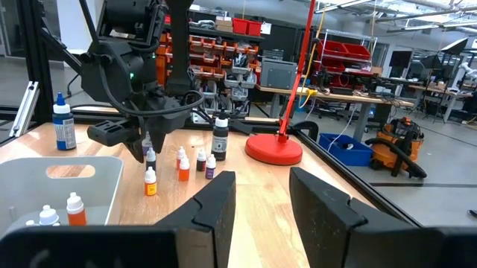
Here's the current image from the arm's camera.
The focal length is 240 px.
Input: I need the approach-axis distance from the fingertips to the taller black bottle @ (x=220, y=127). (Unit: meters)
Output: 0.402
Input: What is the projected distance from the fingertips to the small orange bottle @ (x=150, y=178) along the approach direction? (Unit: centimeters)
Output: 23.9
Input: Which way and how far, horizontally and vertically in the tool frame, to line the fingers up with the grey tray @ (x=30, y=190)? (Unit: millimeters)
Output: 290 to the left; 123 down
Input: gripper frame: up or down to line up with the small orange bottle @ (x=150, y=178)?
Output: down
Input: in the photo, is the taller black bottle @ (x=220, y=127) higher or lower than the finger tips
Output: Higher.
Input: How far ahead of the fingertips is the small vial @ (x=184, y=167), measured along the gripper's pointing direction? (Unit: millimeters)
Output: 299
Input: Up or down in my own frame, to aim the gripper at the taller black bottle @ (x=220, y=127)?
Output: down
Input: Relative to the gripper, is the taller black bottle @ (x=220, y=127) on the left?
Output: Yes.
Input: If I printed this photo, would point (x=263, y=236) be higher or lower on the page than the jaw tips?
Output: Lower.
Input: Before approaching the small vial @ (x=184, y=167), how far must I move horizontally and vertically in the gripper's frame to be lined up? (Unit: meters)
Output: 0.113 to the left; 0.154 down
